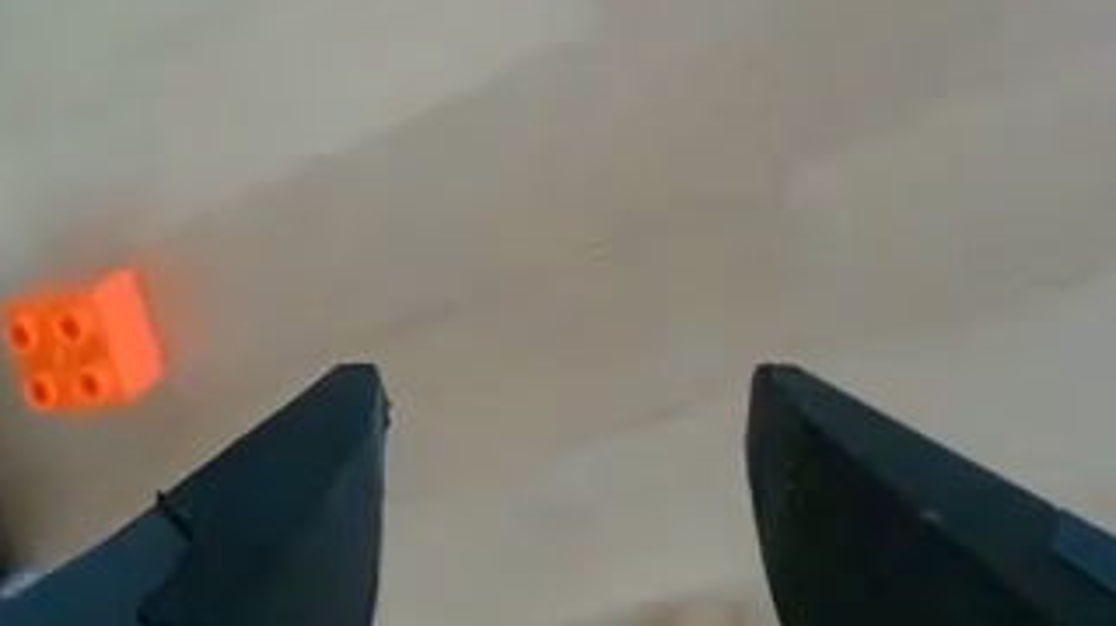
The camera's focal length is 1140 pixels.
width check, the small red-orange block vs 5.1 cm: is it wider
Answer: No
